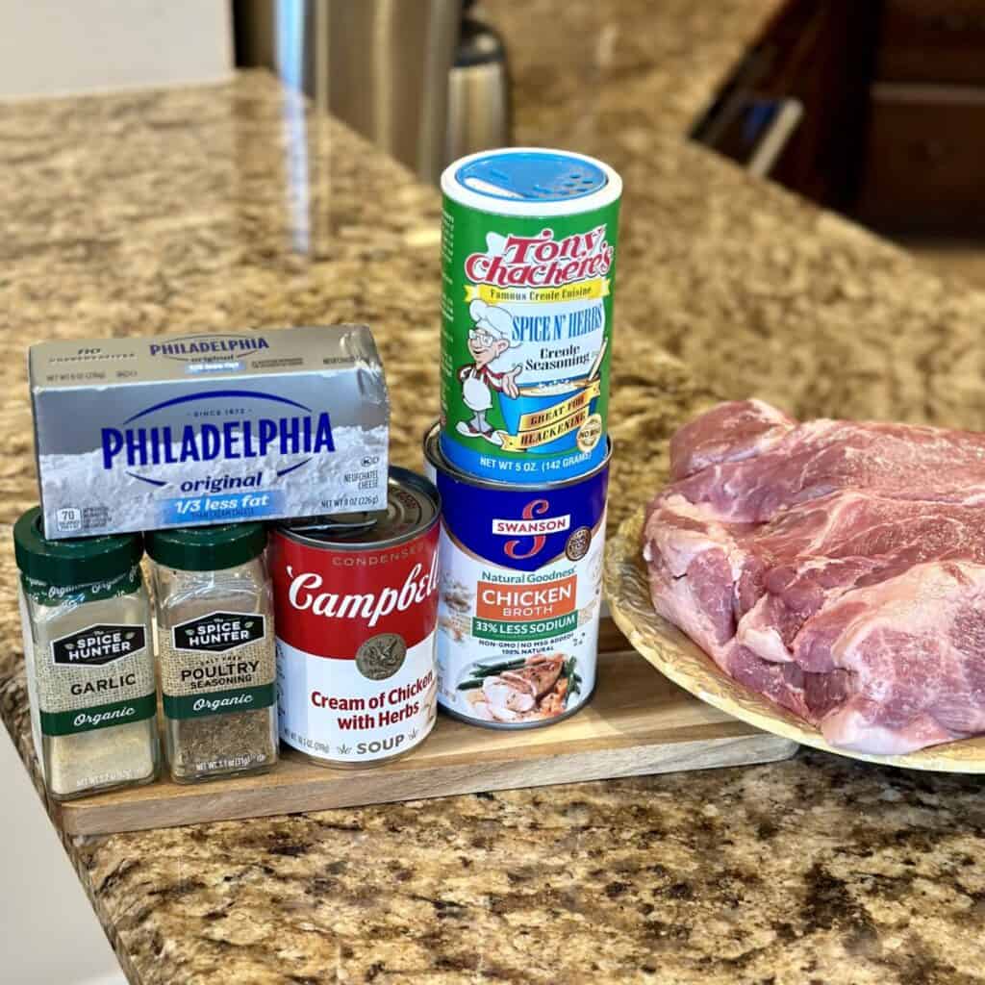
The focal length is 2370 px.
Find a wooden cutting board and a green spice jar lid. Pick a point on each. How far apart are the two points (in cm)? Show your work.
Wooden cutting board: at (468, 755), depth ≈ 96.2 cm
Green spice jar lid: at (72, 554), depth ≈ 87.8 cm
Difference in the image plane ≈ 16.8 cm
Depth difference = 96.2 − 87.8 = 8.4 cm
Straight-line distance = √(difference in the image plane² + depth difference²) = √(16.8² + 8.4²) = 18.8 cm
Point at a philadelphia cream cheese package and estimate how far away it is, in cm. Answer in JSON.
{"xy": [208, 428], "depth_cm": 88.0}
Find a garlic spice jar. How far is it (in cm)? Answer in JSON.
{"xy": [87, 659], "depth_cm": 89.6}
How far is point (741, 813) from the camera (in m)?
0.957
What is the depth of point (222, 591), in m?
0.902
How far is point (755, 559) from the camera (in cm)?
97.9
